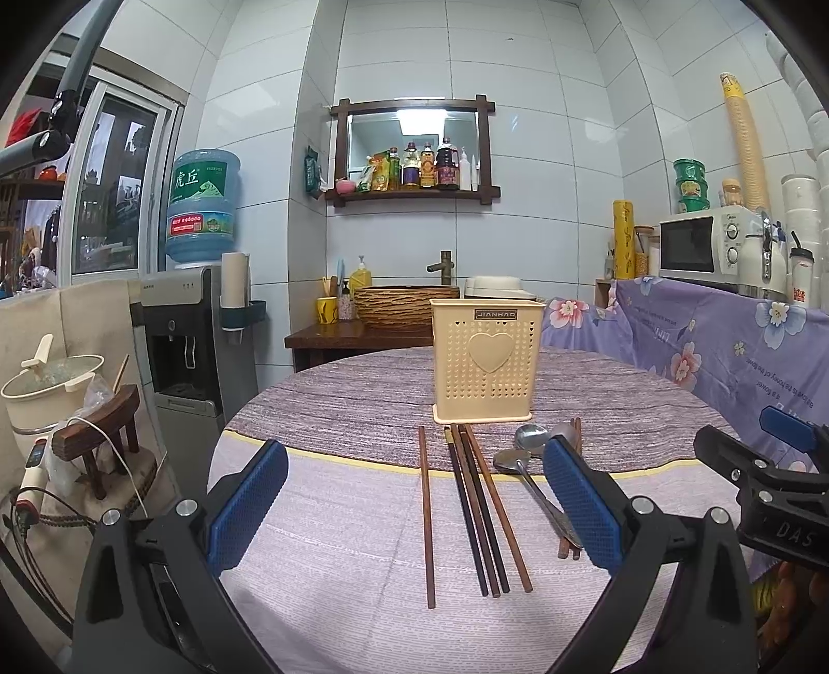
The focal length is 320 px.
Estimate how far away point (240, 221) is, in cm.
96.8
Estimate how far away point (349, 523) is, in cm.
22.4
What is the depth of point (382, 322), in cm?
102.9
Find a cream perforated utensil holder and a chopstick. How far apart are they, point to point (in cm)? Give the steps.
Cream perforated utensil holder: at (485, 340), depth ≈ 37.2 cm
Chopstick: at (421, 431), depth ≈ 37.9 cm
Gap in the image plane ≈ 13.4 cm
Depth gap = 37.9 − 37.2 = 0.7 cm
Straight-line distance = √(gap in the image plane² + depth gap²) = √(13.4² + 0.7²) = 13.4 cm
